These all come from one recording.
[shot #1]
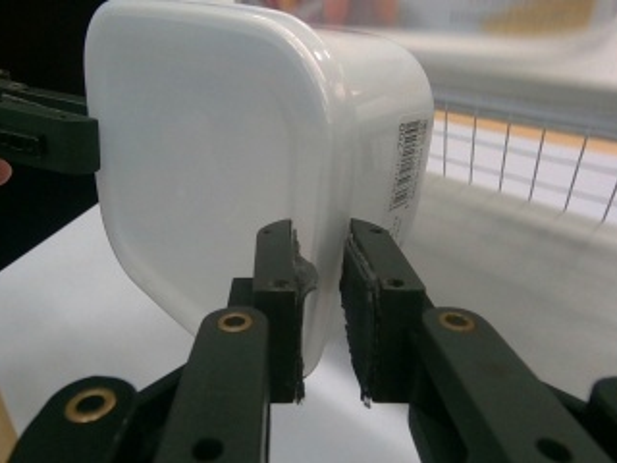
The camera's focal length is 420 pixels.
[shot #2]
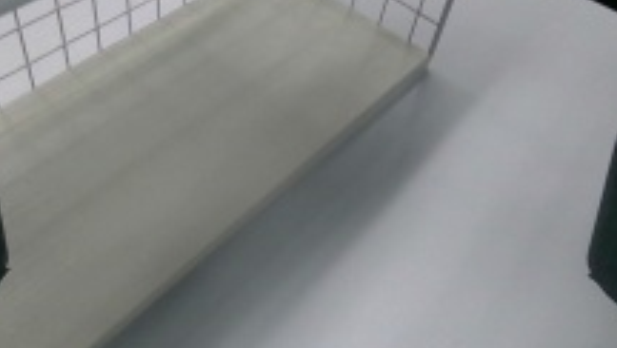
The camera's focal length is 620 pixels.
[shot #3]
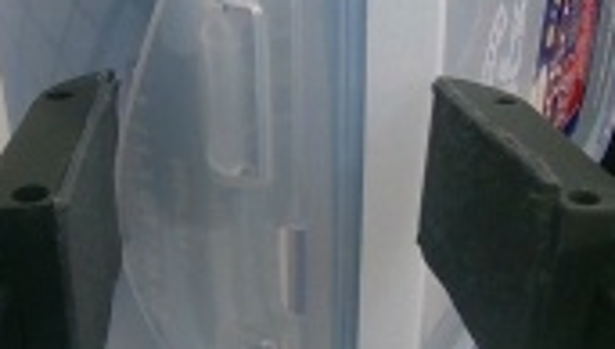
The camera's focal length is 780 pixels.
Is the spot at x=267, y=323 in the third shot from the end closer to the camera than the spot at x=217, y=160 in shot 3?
yep

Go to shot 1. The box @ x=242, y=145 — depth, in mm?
128

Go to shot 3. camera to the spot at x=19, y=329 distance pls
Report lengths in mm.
80

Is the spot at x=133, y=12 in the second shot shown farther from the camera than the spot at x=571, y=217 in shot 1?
yep

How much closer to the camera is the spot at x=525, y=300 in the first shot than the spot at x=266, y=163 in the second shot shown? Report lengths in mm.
56

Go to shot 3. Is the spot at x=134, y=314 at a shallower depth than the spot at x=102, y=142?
nope

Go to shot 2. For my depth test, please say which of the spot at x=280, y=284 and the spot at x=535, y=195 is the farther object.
spot at x=535, y=195

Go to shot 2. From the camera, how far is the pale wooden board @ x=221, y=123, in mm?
363

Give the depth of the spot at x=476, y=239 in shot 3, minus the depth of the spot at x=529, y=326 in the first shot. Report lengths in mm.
-180

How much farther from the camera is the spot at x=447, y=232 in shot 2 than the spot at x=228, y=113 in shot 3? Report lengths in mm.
246

